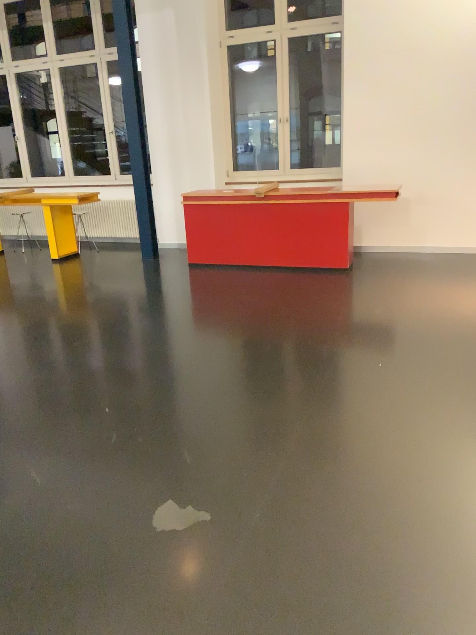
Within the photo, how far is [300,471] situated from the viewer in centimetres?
239

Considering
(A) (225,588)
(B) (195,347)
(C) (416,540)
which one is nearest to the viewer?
(A) (225,588)

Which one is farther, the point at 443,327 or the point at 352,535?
the point at 443,327

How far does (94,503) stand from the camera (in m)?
2.25

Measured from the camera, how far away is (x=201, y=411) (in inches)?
117

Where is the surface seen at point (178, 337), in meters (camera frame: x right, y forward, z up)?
(-0.46, 4.12, -0.21)

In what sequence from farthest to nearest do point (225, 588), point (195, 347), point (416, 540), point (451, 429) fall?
point (195, 347) > point (451, 429) > point (416, 540) > point (225, 588)

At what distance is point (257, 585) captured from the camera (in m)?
1.79

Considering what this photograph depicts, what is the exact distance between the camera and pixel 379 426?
2713 mm

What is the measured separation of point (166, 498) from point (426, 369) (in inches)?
74.8

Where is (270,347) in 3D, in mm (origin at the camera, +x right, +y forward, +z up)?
(244, 3861, -269)

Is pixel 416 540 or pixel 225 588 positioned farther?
pixel 416 540

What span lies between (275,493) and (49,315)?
10.8 feet

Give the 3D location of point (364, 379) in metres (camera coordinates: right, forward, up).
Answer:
(0.79, 3.25, -0.43)

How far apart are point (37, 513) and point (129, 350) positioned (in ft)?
5.92

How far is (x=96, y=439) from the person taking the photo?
108 inches

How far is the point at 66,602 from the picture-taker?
1.76 meters

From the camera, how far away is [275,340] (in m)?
3.99

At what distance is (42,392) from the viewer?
10.9ft

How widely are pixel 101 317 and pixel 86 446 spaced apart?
214 cm

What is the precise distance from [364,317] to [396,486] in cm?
224

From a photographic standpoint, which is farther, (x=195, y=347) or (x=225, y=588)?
(x=195, y=347)

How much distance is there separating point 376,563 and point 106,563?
97 centimetres
